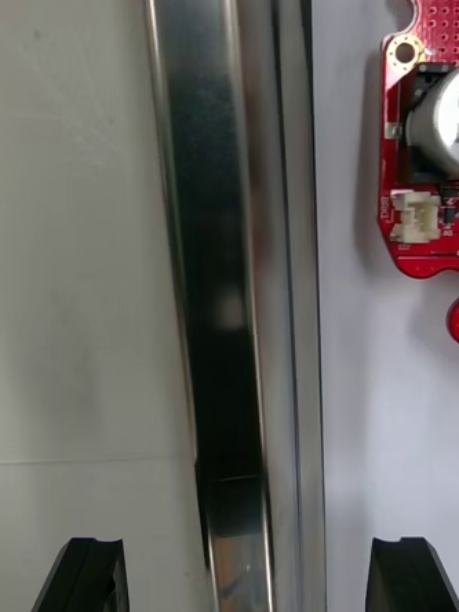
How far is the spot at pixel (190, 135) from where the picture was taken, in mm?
approximately 69 millimeters
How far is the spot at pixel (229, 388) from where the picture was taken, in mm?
approximately 82 millimeters
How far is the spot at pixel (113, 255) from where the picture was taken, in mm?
approximately 110 millimeters
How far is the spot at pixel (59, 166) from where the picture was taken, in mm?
approximately 104 millimeters
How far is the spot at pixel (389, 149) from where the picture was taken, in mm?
approximately 88 millimeters
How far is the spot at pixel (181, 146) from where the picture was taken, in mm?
approximately 70 millimeters
